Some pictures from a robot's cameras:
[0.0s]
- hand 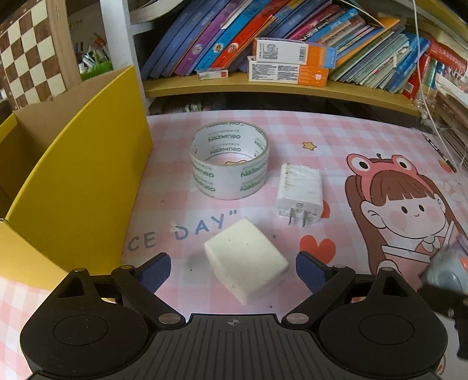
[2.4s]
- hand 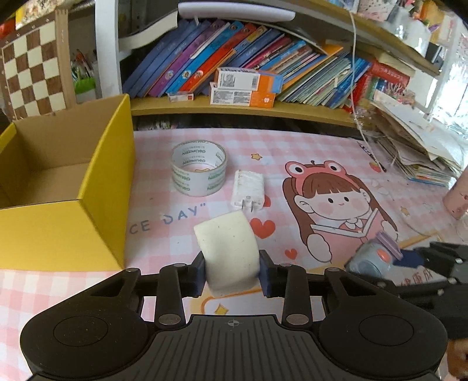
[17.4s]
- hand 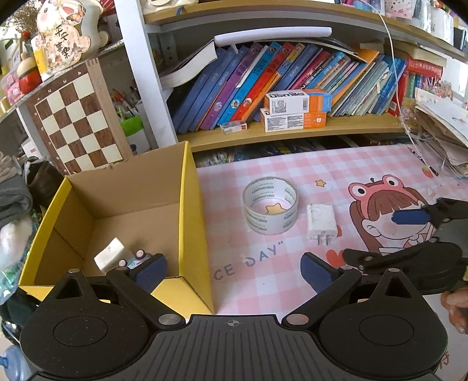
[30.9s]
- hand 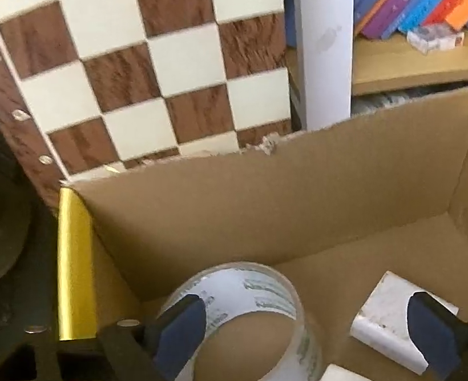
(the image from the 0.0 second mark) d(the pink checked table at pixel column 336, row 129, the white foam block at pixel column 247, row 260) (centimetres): 27.9
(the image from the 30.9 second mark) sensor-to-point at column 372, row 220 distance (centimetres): 27.2
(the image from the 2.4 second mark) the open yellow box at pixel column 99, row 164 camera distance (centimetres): 16.9
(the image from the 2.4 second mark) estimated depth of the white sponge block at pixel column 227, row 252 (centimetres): 13.5
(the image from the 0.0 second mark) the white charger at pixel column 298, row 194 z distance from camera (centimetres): 18.6
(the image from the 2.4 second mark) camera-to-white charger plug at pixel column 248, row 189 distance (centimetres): 29.0
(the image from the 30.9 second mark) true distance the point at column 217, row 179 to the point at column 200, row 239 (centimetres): 4.5
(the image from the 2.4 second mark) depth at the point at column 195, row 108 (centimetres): 42.4
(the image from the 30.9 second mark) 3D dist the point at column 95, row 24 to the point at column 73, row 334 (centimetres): 12.1
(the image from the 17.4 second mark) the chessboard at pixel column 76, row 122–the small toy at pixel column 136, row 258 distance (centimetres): 23.0
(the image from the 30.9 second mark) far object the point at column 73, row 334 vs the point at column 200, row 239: point at column 200, row 239
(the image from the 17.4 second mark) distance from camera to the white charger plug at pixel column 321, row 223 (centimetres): 28.6
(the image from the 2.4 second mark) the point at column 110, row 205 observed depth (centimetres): 19.5
